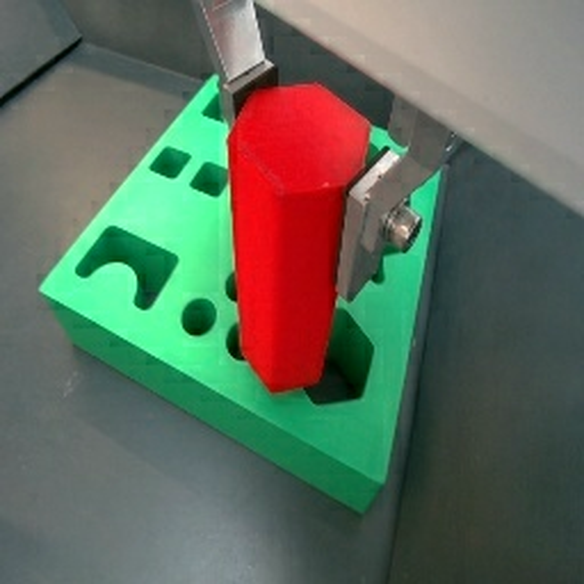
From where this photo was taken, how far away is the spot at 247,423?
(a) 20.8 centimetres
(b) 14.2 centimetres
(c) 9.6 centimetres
a

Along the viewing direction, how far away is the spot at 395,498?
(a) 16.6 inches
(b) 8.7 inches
b

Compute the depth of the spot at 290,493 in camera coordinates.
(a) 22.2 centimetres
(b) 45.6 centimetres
a

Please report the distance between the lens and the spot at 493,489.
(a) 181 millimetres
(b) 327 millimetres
a

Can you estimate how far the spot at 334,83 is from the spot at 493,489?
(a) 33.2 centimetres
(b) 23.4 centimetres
a

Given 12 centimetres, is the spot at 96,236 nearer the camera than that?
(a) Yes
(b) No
b

